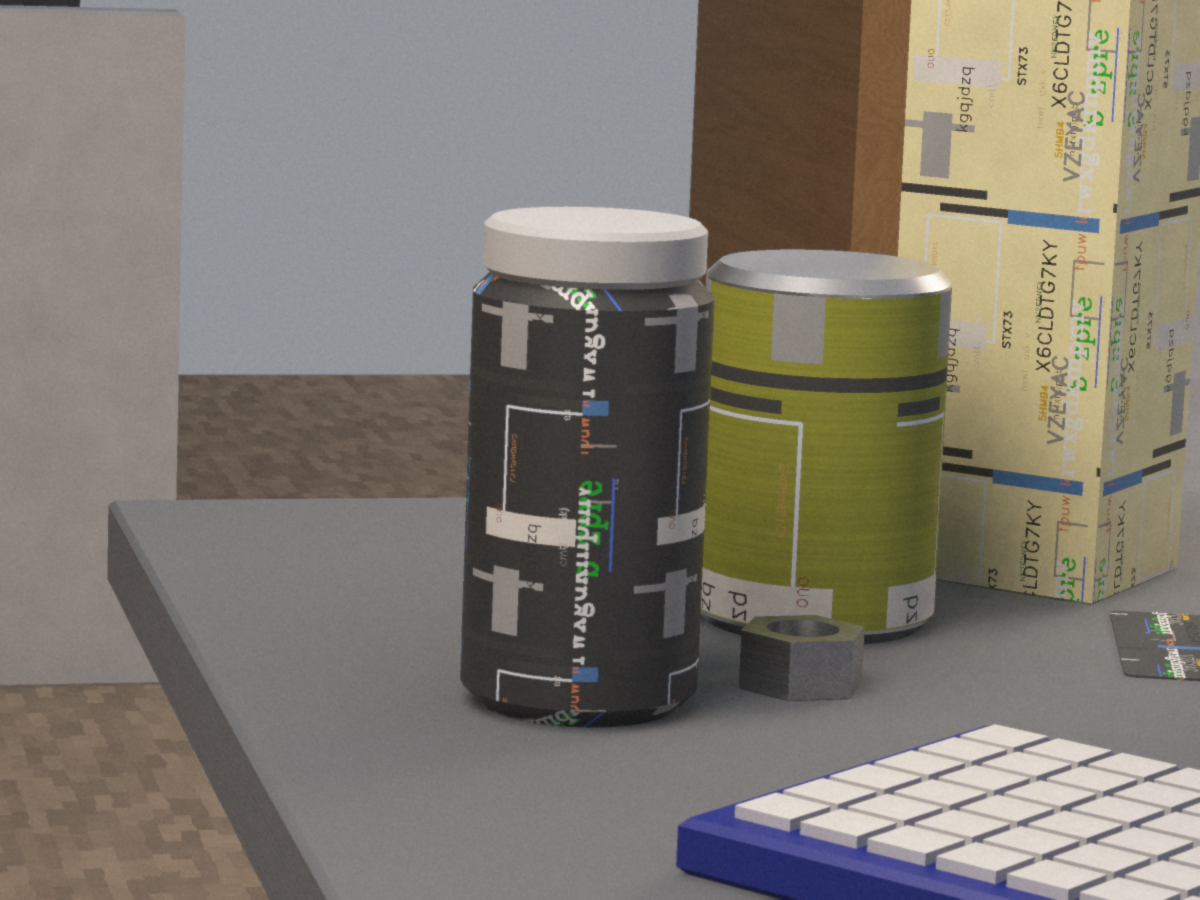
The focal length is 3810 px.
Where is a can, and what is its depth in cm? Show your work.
Location: (825, 439)
Edge pixels: (810, 614), (830, 251)
Size in pixels = √((830 - 810)² + (614 - 251)²) = 364 px
Actual size ≈ 11.4 cm
Distance = focal length · actual size / size in pixels = 3810 · 11.4 / 364 = 119.3 cm
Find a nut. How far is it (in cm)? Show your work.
Location: (801, 657)
Edge pixels: (740, 655), (862, 660)
Size in pixels = √((862 - 740)² + (660 - 655)²) = 122 px
Actual size ≈ 3.4 cm
Distance = focal length · actual size / size in pixels = 3810 · 3.4 / 122 = 106.2 cm
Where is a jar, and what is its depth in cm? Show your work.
Location: (587, 466)
Edge pixels: (574, 726), (597, 207)
Size in pixels = √((597 - 574)² + (726 - 207)²) = 520 px
Actual size ≈ 14.1 cm
Distance = focal length · actual size / size in pixels = 3810 · 14.1 / 520 = 103.3 cm
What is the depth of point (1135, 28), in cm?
117.5
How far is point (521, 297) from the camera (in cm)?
101.0
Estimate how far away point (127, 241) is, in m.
3.607
